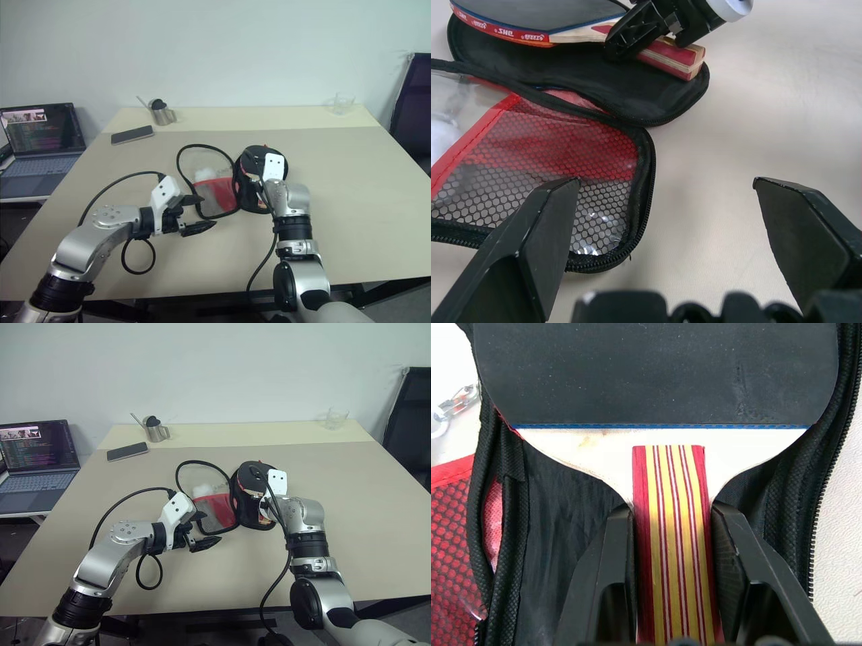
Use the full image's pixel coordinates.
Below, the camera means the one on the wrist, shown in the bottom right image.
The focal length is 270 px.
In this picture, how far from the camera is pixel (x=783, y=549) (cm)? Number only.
10.4
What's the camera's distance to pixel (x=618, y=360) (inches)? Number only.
3.8
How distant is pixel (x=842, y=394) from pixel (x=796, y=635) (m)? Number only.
0.110
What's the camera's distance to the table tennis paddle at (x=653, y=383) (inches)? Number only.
3.8
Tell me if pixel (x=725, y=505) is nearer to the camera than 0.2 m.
Yes
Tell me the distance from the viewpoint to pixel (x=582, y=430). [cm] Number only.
9.6
